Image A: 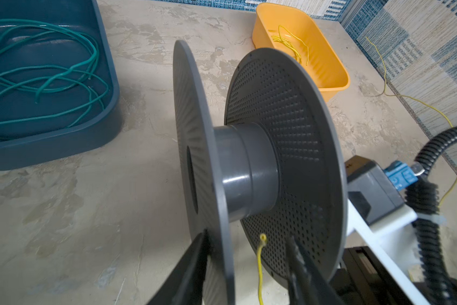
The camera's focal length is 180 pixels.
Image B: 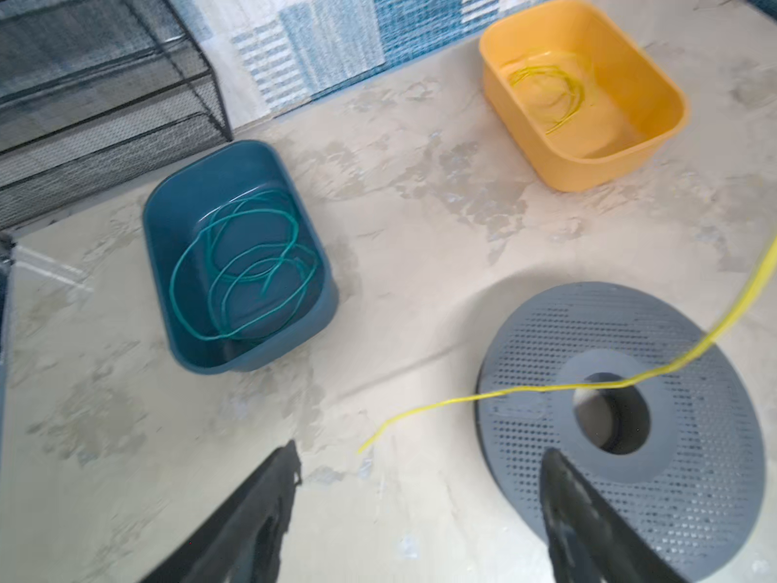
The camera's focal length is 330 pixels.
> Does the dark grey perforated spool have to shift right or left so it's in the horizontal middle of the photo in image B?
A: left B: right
A
